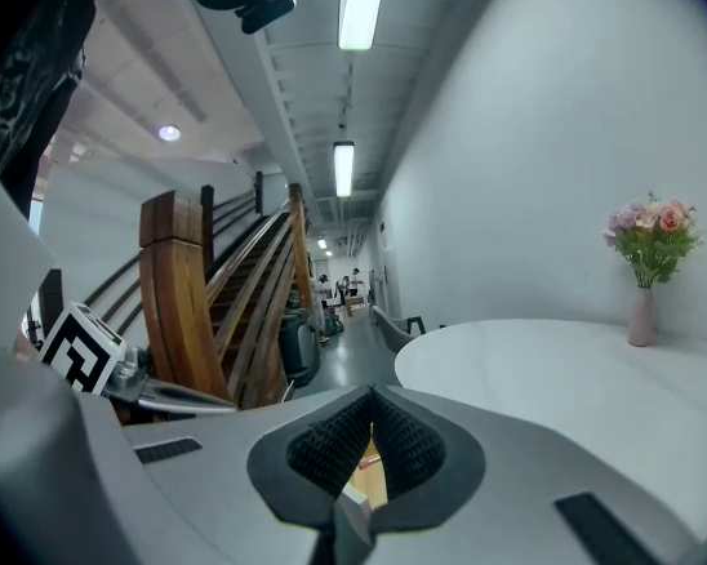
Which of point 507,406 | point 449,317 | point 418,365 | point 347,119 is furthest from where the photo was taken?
point 347,119

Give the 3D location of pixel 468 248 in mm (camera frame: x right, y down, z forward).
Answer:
(677, -207, 1029)

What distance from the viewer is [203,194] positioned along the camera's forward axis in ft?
8.240

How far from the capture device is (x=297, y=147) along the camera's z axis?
1981 millimetres

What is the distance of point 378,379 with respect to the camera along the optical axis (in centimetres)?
181.2

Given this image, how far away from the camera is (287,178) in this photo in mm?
2397

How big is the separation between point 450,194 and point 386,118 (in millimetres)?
1317

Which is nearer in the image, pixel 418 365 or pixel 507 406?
pixel 507 406

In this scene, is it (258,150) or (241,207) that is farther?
(258,150)

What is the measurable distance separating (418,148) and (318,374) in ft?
8.235

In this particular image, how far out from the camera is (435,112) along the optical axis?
1.065 metres

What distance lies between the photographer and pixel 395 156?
2.046 m

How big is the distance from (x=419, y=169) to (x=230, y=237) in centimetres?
327.2

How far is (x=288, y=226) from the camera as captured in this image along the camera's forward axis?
206.0 cm

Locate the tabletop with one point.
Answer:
(574, 369)

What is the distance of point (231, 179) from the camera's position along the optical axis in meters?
3.412

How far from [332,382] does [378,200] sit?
9.307ft

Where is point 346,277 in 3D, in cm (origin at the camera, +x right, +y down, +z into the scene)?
(-16.4, -10.3, 446.9)
